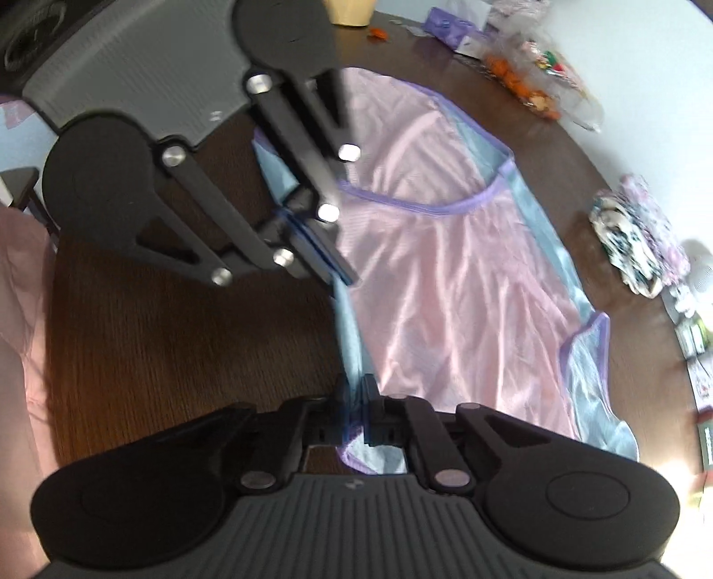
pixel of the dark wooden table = (178, 334)
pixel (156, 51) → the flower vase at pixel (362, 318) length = no flower vase in view
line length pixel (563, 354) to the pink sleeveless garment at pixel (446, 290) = 12 centimeters
